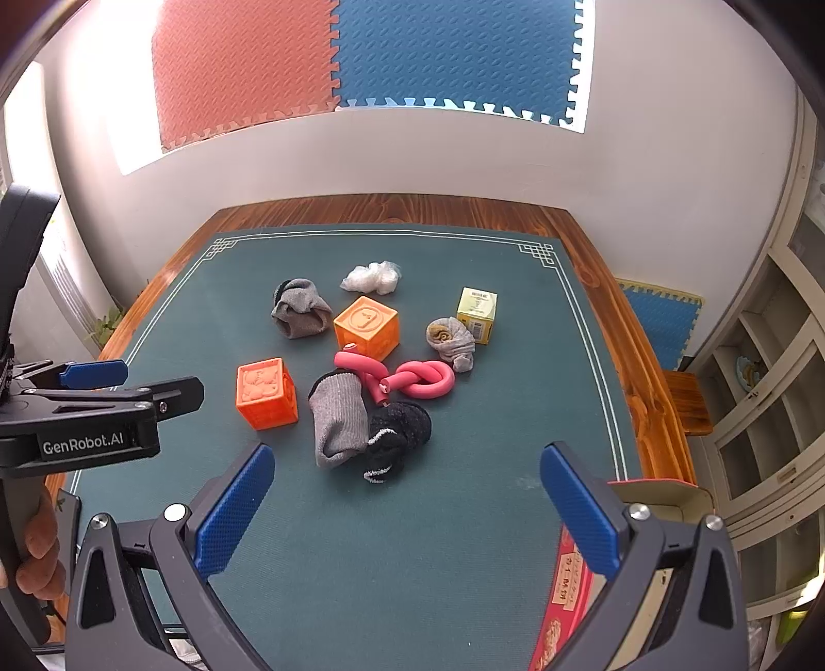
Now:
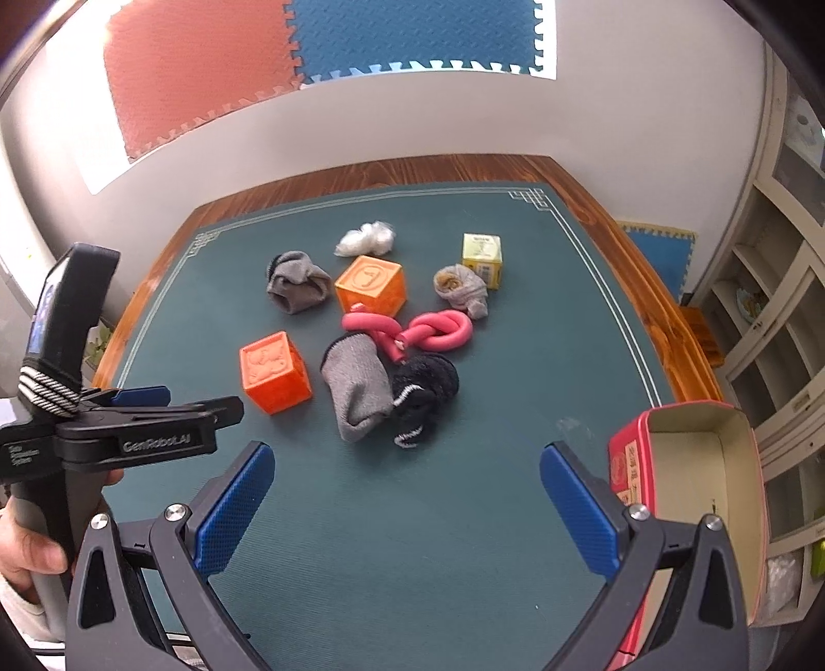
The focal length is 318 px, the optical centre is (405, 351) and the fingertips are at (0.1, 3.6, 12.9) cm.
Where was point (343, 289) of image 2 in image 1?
[340, 327]
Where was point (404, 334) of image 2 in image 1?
[388, 379]
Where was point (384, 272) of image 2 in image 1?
[380, 316]
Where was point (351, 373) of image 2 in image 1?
[333, 409]
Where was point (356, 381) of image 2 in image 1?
[336, 417]
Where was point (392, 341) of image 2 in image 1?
[377, 383]
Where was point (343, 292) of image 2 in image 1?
[340, 329]
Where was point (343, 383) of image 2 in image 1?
[324, 417]
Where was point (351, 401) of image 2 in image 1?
[329, 435]
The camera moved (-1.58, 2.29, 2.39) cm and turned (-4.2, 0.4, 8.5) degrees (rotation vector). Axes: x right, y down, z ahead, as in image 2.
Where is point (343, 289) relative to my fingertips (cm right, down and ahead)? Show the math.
In image 1: (340, 327)
Lens distortion: small
Corrected for the turn = (340, 327) rotated by (4.2, -0.4, -8.5) degrees = (333, 314)
Shift in y = 314 - 289 = 25 px
Pixels from centre = 314 - 351 = -37 px
Depth = (focal length × move down - pixels from centre × move ahead) / shift = (318 × 2.29 - (-37) × 2.39) / 25 = (728.22 - (-88.43)) / 25 = 816.65 / 25 = 32.7 cm
Right of the camera ≈ -6.6 cm
Down from the camera ≈ -6.5 cm
From the fingertips = (right, down, depth) - fingertips = (-6.6, -6.5, 32.7) - (0.1, 3.6, 12.9) = (-6.7, -10.1, 19.8) cm
Would closing now pinch that exact spot? no
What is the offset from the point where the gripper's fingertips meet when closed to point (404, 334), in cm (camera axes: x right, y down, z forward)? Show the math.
In image 1: (388, 379)
Lens distortion: small
Corrected for the turn = (388, 379) rotated by (4.2, -0.4, -8.5) degrees = (388, 358)
Shift in y = 358 - 334 = 24 px
Pixels from centre = 358 - 351 = 7 px
Depth = (focal length × move down - pixels from centre × move ahead) / shift = (318 × 2.29 - 7 × 2.39) / 24 = (728.22 - 16.73) / 24 = 711.49 / 24 = 29.6 cm
Right of the camera = (x - centre x) × depth / focal length = (404 - 405) × 29.6 / 318 = -0.1 cm
Down from the camera = (y - centre y) × depth / focal length = (334 - 351) × 29.6 / 318 = -1.6 cm
From the fingertips = (right, down, depth) - fingertips = (-0.1, -1.6, 29.6) - (0.1, 3.6, 12.9) = (-0.2, -5.2, 16.7) cm
Would closing now pinch that exact spot? no
